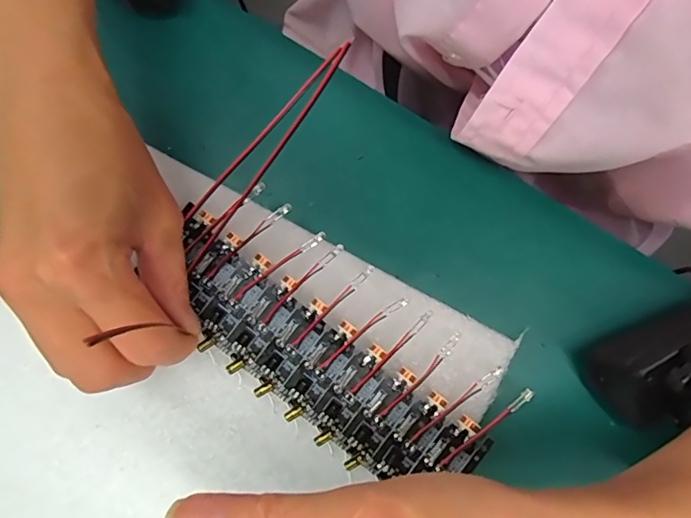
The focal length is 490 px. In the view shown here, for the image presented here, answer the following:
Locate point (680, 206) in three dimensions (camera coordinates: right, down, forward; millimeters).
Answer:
(146, -23, 215)

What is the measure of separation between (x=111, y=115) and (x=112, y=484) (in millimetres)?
147

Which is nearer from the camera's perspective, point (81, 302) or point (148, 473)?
point (81, 302)

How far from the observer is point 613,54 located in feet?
0.570

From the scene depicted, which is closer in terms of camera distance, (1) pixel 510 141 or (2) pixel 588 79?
(2) pixel 588 79

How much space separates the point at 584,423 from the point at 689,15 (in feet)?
0.539

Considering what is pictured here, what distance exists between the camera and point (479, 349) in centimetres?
21.5

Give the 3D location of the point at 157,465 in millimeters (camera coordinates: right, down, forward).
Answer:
(-78, 86, 205)

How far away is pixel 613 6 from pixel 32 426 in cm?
27.5

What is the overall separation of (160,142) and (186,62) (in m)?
0.045

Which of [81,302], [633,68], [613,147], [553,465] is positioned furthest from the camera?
[553,465]

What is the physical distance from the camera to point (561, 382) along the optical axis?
223 mm

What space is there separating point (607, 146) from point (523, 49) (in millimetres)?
51

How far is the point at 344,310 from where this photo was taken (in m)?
0.214

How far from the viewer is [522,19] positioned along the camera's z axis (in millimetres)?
190

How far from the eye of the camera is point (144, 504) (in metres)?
0.203

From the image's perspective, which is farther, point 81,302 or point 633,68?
point 633,68

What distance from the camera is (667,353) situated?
18.8cm

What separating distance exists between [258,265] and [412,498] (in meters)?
0.121

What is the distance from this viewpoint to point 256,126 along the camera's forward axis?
0.794ft

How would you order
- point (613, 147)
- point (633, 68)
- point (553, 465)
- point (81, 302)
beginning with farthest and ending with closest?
point (553, 465) > point (613, 147) > point (633, 68) > point (81, 302)

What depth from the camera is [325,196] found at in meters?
0.237

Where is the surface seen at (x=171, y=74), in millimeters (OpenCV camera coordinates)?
(-87, -92, 246)
